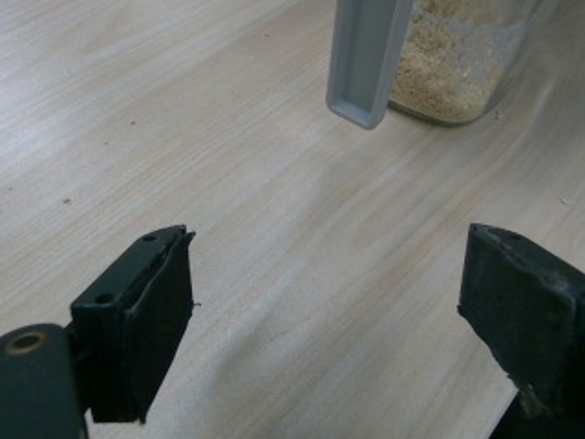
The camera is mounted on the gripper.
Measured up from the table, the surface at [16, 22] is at 0 cm.
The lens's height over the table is 13 cm.
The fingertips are 3 cm off the table.
